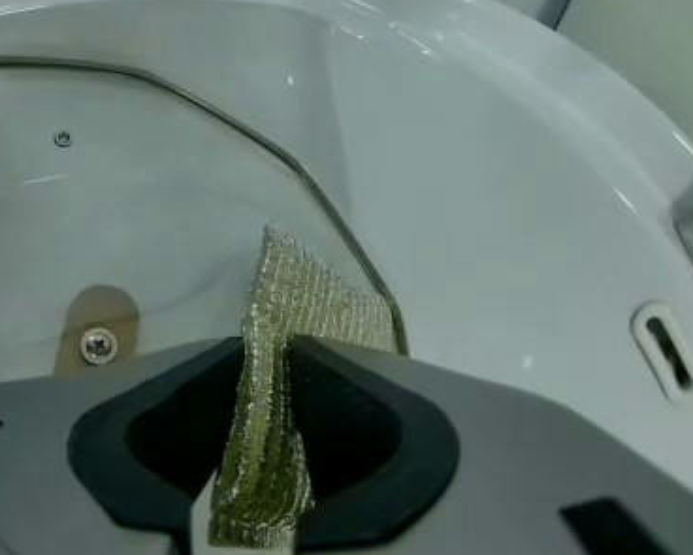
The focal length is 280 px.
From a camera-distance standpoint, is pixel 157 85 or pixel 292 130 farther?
pixel 292 130

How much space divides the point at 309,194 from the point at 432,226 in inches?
3.39

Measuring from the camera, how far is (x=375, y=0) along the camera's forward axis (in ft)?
0.696

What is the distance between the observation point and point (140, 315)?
0.410ft

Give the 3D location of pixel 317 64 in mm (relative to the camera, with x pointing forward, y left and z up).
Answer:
(169, 14, 152)

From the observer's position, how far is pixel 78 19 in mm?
69

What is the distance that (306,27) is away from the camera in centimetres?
15.6

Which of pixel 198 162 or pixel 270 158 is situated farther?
pixel 270 158

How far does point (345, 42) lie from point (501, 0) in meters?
0.189

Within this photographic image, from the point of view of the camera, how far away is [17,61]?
0.059 meters

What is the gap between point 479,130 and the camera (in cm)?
13.6

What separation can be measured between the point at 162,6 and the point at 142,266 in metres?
0.163

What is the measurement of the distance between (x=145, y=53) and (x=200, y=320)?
17.0 centimetres

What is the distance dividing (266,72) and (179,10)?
77 mm

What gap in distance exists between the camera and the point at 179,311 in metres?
0.139

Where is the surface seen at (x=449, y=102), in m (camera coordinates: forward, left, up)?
(0.139, -0.062, 0.091)

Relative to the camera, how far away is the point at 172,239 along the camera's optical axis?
0.142 metres

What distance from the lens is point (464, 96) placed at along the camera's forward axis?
13.5 cm

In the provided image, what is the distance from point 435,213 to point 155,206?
163 millimetres

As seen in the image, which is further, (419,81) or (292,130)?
(292,130)

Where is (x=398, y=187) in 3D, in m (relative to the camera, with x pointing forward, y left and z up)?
(0.172, -0.033, 0.054)
